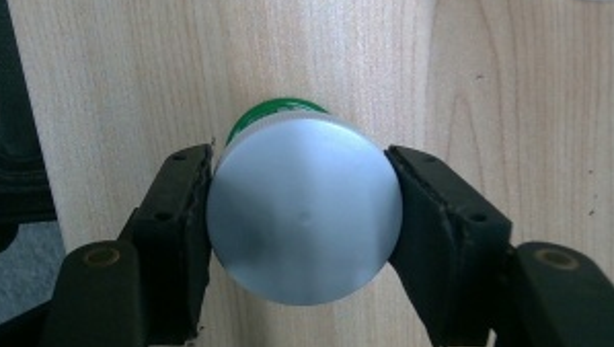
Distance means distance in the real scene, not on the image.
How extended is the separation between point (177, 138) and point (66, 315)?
8.9 cm

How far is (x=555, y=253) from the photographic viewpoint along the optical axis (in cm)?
7.4

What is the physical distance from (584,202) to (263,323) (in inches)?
4.54

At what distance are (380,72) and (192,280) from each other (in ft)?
0.300

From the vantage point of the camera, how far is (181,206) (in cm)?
7.5

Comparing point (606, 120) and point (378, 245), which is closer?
point (378, 245)

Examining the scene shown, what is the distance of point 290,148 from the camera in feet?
0.279

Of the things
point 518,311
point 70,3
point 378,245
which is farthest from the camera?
point 70,3

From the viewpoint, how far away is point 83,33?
0.420ft

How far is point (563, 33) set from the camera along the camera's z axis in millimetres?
143

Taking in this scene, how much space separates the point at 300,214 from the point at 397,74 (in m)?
0.072

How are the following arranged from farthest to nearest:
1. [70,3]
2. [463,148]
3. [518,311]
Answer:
[463,148] > [70,3] > [518,311]

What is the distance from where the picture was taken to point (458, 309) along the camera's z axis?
0.254 ft

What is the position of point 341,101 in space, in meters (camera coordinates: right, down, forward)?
(0.011, -0.023, 0.141)

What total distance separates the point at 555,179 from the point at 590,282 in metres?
0.098

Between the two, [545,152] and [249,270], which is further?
[545,152]

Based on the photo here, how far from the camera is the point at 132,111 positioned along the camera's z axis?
0.135m

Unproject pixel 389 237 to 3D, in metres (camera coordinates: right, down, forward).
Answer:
(0.016, 0.013, 0.093)

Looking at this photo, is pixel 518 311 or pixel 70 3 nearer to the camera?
pixel 518 311

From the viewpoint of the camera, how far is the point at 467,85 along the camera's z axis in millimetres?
144

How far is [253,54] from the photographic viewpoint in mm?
135

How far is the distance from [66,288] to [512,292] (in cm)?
6.5

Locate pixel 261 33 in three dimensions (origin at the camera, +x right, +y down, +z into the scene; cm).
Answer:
(-1.4, -4.3, 13.3)
